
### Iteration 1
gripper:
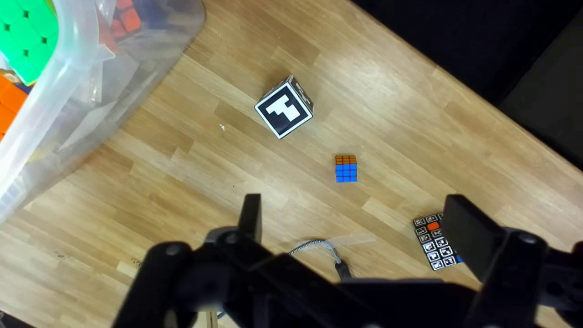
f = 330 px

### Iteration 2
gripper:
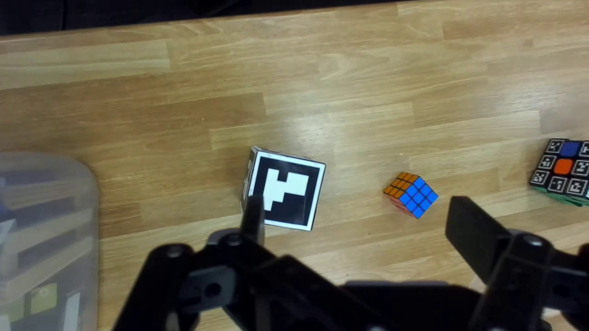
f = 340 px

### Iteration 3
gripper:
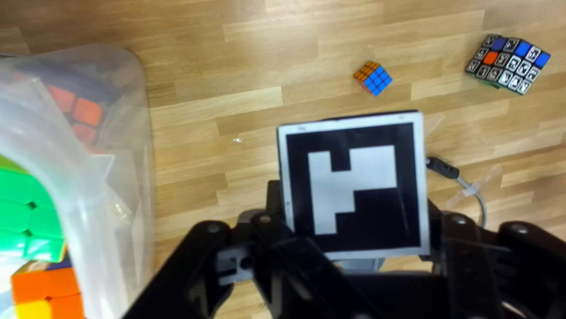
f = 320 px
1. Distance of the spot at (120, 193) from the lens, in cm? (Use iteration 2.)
29.1 cm
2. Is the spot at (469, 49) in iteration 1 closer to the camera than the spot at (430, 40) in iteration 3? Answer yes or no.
no
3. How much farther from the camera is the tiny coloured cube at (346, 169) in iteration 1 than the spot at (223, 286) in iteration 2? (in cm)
36.7 cm
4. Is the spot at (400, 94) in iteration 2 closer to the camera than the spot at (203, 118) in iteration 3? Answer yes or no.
yes
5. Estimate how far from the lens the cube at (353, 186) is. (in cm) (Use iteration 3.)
12.1 cm
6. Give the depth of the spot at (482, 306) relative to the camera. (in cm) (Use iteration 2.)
7.7 cm
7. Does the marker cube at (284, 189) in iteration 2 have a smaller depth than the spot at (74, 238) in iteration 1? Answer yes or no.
yes
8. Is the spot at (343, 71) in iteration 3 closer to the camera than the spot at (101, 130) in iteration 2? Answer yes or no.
no
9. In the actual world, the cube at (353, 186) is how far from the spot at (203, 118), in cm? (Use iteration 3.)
32.6 cm
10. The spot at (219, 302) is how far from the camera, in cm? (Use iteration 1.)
11.7 cm
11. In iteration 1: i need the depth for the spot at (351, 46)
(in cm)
44.0 cm
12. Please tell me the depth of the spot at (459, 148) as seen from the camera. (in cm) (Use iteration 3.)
51.7 cm
